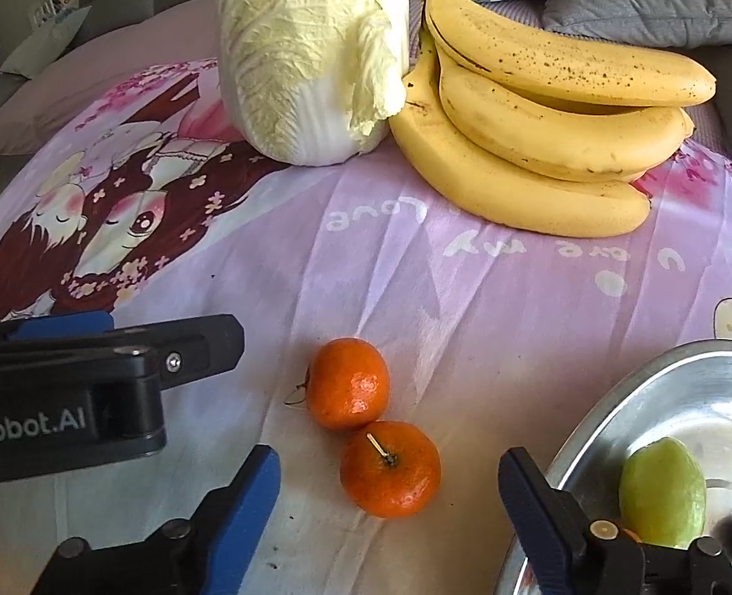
How far off is the green fruit at <661, 491> from the spot at pixel <201, 131>? I need it in centimeters. Answer: It comes to 38.8 cm.
please estimate depth for the cabbage at <309, 37>
I need it in centimeters. Answer: That's 14.9 cm.
Can you measure the spot at pixel <564, 72> to the pink cartoon cloth at <505, 305>? I need it in centimeters. Answer: That's roughly 12.5 cm.
closest to cam between the spot at pixel <137, 189> and the green fruit at <661, 491>? Answer: The green fruit at <661, 491>.
